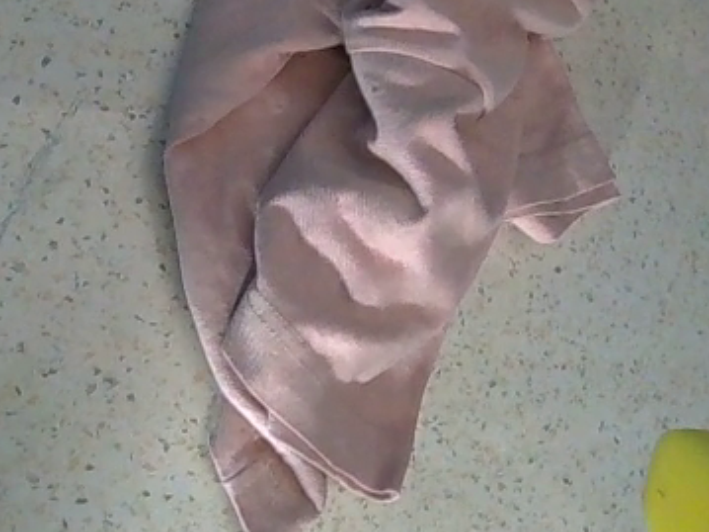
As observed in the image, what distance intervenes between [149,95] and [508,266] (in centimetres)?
18.7

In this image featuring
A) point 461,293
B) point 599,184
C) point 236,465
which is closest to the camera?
point 236,465

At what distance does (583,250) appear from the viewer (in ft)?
1.323

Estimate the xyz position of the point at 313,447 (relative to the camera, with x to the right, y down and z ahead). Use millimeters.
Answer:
(-16, 65, 285)

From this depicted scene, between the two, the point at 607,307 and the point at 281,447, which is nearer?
the point at 281,447

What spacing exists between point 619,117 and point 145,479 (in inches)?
12.21

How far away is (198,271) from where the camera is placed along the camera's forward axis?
276mm

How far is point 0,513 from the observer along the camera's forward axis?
24.4cm

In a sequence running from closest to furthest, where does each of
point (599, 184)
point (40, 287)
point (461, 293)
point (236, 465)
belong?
point (40, 287)
point (236, 465)
point (461, 293)
point (599, 184)

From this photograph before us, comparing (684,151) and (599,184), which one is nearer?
(599,184)

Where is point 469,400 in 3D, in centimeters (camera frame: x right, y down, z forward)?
(4.9, 5.8, 35.4)

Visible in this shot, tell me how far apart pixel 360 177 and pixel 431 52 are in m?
0.053

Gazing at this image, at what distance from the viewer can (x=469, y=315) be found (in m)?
0.359

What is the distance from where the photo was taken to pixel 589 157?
390 mm

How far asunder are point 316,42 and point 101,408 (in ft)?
0.527

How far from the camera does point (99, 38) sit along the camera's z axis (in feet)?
0.901

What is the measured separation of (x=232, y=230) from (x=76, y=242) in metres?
0.056

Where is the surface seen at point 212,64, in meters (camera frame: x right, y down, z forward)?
(-0.054, -0.077, 0.283)

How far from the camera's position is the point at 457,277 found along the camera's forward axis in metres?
0.309

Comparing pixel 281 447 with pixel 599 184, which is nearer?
pixel 281 447

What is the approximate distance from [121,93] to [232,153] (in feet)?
0.156

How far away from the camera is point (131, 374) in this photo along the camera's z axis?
27.1cm

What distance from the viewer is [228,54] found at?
28.5 cm
